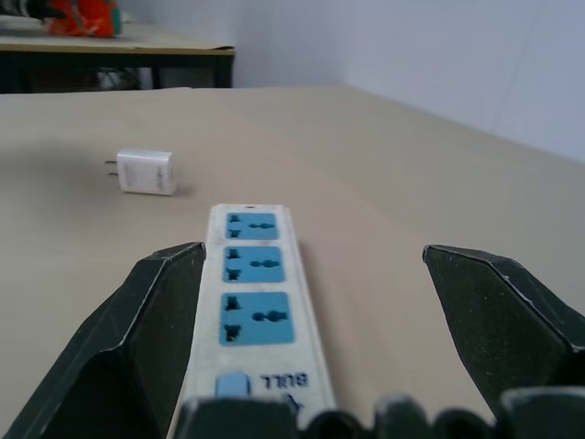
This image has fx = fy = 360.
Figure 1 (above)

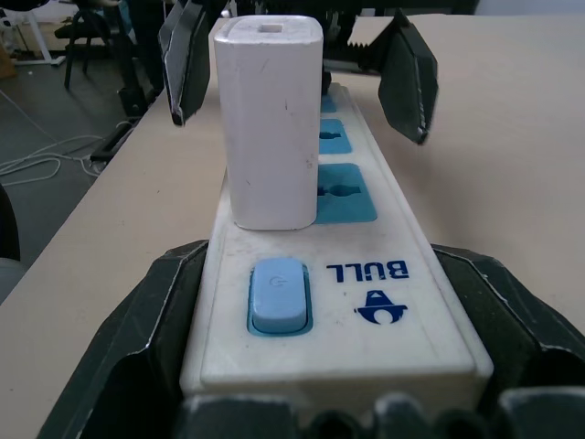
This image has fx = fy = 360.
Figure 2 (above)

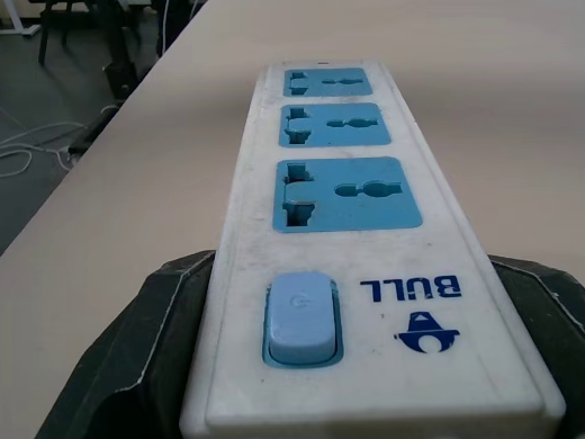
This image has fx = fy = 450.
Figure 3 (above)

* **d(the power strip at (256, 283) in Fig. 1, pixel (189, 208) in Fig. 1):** 15 cm
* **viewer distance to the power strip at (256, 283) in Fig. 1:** 20 cm
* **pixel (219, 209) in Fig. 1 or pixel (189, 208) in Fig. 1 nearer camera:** pixel (219, 209) in Fig. 1
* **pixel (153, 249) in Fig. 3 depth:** 16 cm
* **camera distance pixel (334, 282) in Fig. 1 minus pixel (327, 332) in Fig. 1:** 4 cm
